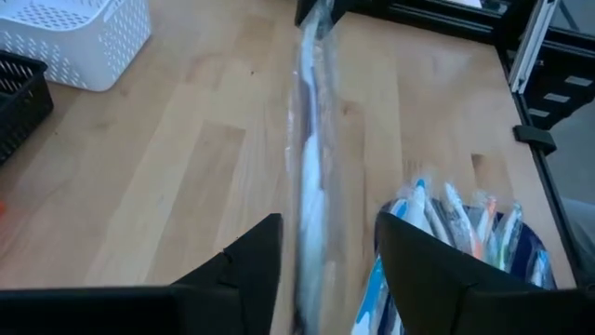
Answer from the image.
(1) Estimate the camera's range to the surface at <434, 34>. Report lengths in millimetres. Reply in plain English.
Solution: The surface at <434, 34> has a depth from the camera of 506 millimetres.
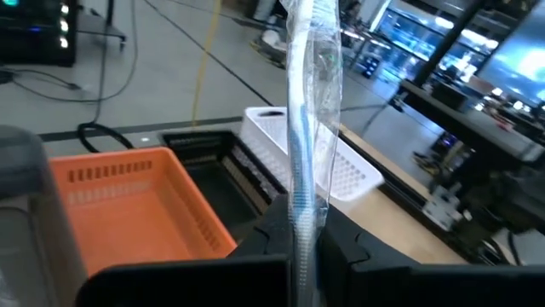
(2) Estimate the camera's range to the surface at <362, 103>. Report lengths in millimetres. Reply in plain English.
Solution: The surface at <362, 103> has a depth from the camera of 4382 millimetres.
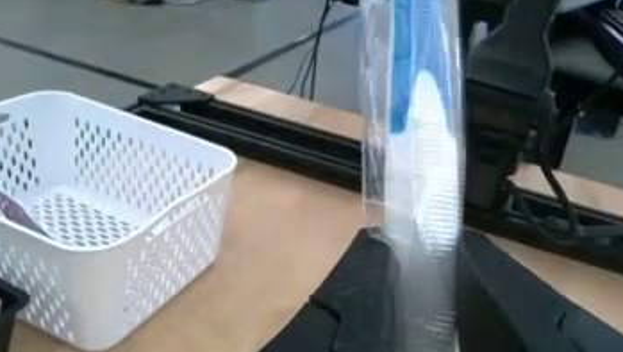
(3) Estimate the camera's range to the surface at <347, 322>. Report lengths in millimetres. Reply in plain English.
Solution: The surface at <347, 322> has a depth from the camera of 71 millimetres.
